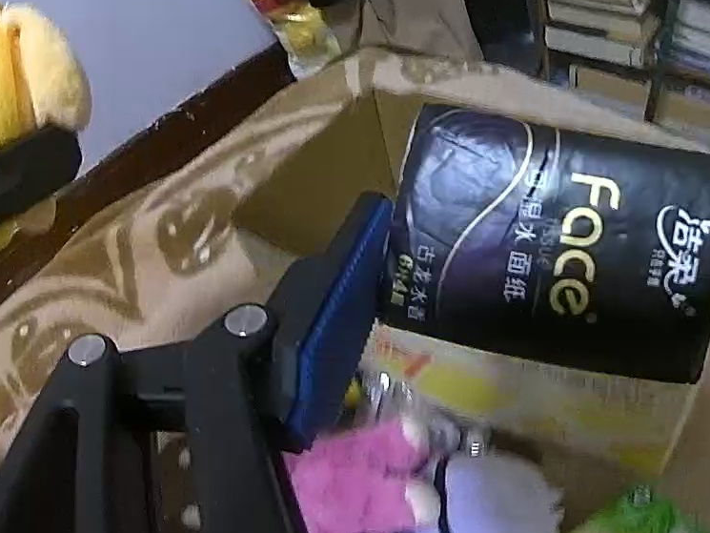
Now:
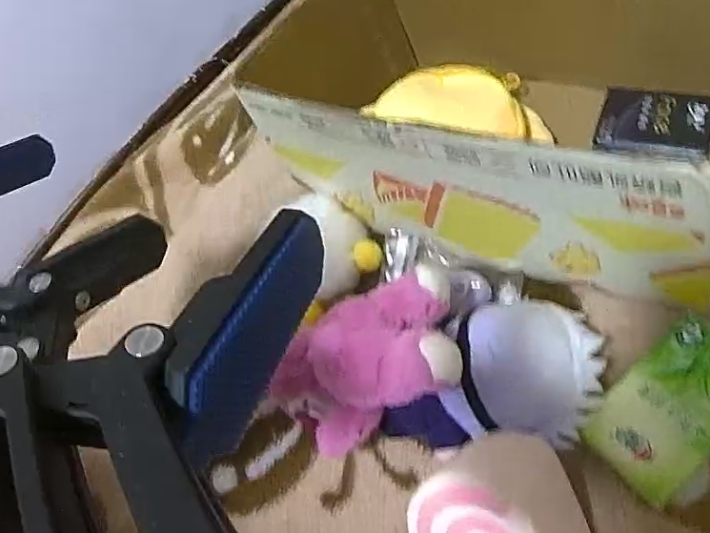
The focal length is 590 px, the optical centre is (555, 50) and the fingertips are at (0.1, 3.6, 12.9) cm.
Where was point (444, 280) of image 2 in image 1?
[424, 431]
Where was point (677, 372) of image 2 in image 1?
[626, 527]
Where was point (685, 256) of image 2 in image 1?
[643, 435]
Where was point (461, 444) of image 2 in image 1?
out of view
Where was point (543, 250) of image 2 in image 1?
[515, 413]
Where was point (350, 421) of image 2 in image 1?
out of view
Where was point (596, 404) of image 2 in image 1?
out of view
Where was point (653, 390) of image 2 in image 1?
out of view
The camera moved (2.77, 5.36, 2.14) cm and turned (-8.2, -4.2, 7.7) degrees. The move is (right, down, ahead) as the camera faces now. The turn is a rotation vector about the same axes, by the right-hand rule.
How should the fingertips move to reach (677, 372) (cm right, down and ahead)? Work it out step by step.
Same point in image 1: (626, 527)
Lens distortion: too large to triangulate
Depth: about 21.3 cm
Right of the camera: about 5.0 cm
Down from the camera: about 13.3 cm
Offset = (right, down, depth) - fingertips = (5.0, 13.3, 21.3) - (0.1, 3.6, 12.9) = (4.9, 9.7, 8.4) cm
Would closing now pinch that exact spot? no
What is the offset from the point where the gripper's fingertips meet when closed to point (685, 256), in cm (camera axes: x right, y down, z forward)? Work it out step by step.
Same point in image 1: (643, 435)
Lens distortion: too large to triangulate
Depth: about 22.2 cm
Right of the camera: about 5.2 cm
Down from the camera: about 8.2 cm
Offset = (right, down, depth) - fingertips = (5.2, 8.2, 22.2) - (0.1, 3.6, 12.9) = (5.1, 4.6, 9.3) cm
Would closing now pinch that exact spot? no
